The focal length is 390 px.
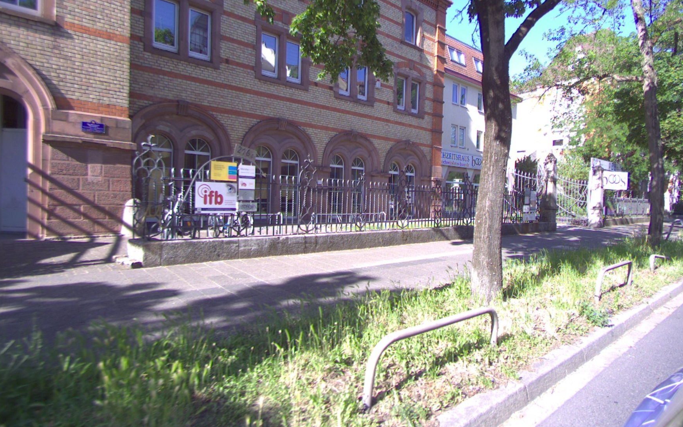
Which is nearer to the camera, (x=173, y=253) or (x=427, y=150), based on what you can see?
(x=173, y=253)

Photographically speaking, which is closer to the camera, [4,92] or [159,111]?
[4,92]

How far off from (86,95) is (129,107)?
7.77 feet

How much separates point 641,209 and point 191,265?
2657 cm

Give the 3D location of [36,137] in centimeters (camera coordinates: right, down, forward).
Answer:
(-638, -153, 819)

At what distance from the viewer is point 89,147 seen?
860 centimetres

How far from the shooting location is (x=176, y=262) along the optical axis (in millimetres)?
6096

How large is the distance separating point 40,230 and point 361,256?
22.3 feet

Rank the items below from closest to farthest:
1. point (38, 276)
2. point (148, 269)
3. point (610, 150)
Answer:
point (38, 276), point (148, 269), point (610, 150)

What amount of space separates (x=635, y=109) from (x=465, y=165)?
10.9 meters

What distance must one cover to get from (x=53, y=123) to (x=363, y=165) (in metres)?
11.4

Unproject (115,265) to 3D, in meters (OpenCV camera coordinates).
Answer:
(-3.29, 0.73, 5.73)

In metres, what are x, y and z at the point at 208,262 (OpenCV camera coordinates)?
(-2.13, 0.76, 6.27)

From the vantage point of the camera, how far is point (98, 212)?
876 centimetres

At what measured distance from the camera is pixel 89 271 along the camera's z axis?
5348mm

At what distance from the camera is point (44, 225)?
8.25 meters

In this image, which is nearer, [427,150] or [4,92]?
[4,92]

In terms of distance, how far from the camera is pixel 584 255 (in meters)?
7.22

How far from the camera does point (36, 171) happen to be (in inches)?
323

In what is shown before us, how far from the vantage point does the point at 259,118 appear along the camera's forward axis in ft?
44.0

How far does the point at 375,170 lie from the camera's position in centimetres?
1698

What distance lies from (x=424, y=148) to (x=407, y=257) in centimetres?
1256

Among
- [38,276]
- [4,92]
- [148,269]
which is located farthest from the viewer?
[4,92]
